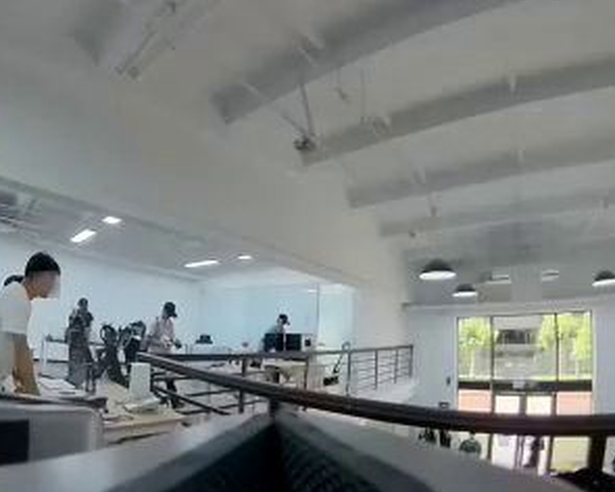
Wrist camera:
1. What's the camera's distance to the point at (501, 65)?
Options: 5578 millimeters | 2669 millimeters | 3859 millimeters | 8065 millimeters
2669 millimeters
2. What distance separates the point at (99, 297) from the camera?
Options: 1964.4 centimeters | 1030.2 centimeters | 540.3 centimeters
540.3 centimeters
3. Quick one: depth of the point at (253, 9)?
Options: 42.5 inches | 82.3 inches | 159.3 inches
82.3 inches
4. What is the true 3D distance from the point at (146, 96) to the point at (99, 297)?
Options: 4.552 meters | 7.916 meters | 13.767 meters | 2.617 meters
4.552 meters
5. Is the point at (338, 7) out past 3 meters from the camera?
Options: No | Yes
No
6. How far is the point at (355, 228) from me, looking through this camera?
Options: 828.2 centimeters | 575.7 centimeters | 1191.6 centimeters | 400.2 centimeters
575.7 centimeters
